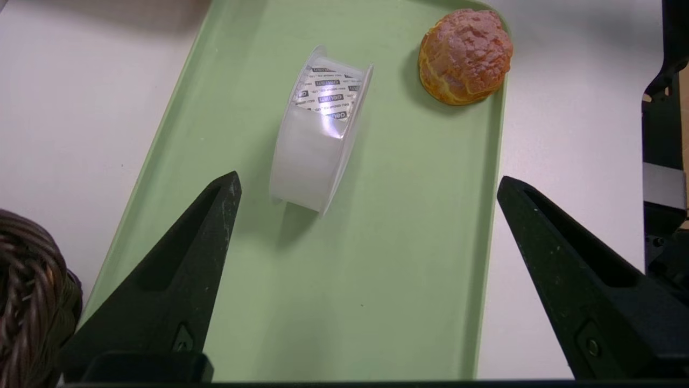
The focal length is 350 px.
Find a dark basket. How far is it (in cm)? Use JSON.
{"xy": [39, 286], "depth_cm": 15.0}
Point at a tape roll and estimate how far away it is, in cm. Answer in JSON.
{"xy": [316, 135], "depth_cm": 18.4}
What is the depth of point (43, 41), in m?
0.290
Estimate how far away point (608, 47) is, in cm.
34.0
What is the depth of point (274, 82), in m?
0.296
